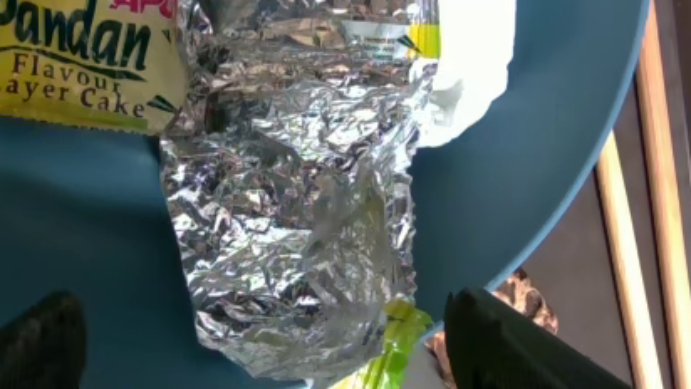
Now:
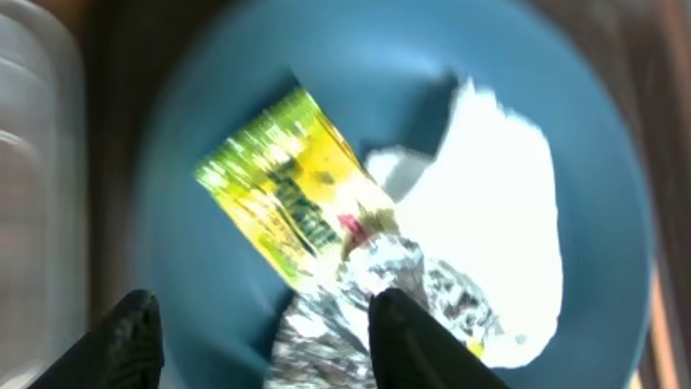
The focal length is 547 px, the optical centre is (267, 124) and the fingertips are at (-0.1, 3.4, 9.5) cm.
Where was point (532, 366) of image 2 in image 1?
[466, 136]
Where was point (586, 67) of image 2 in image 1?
out of view
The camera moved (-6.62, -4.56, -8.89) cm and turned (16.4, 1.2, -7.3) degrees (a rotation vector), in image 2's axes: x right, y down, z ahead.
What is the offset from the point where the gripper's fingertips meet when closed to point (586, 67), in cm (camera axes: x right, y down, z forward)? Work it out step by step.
Same point in image 1: out of view, so can't triangulate
Depth ≈ 22.8 cm
Right of the camera = (x - centre x) × depth / focal length = (586 - 267) × 22.8 / 547 = 13.3 cm
Down from the camera = (y - centre y) × depth / focal length = (67 - 124) × 22.8 / 547 = -2.4 cm
From the fingertips = (right, down, depth) - fingertips = (13.3, -2.4, 22.8) - (-0.1, 3.4, 9.5) = (13.4, -5.8, 13.3) cm
Would the fingertips close on that exact spot? no
